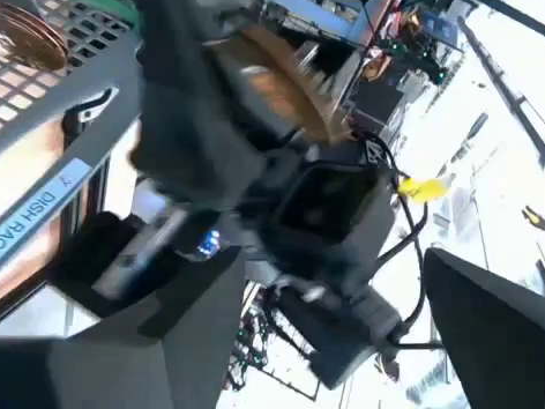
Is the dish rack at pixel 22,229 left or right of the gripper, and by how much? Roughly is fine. Left 16cm
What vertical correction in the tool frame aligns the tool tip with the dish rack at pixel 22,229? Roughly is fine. Down 3cm
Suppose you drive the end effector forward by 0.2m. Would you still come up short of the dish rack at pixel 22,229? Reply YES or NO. NO
